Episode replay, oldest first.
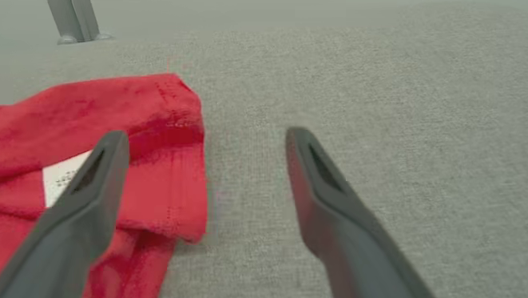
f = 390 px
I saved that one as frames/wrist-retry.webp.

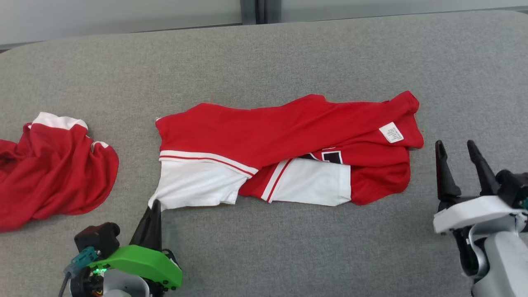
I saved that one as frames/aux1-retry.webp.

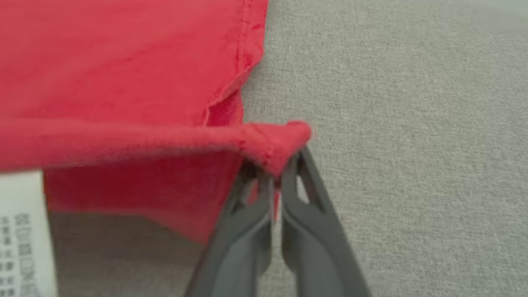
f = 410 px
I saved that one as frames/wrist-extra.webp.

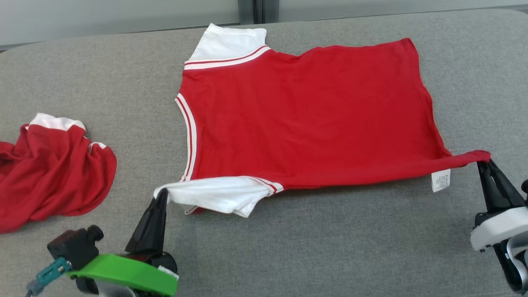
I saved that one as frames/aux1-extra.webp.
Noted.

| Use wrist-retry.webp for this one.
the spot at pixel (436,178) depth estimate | 223 mm |
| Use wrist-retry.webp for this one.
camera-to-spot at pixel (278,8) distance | 685 mm |
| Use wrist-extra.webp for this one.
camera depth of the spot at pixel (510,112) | 264 mm |
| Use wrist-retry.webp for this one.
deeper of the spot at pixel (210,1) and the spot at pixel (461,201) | the spot at pixel (210,1) |
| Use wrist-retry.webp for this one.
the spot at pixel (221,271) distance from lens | 179 mm |
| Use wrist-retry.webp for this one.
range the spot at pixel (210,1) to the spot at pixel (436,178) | 533 mm |
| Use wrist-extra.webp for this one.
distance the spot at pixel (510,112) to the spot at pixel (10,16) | 327 mm |
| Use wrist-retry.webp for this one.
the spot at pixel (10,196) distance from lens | 160 mm |
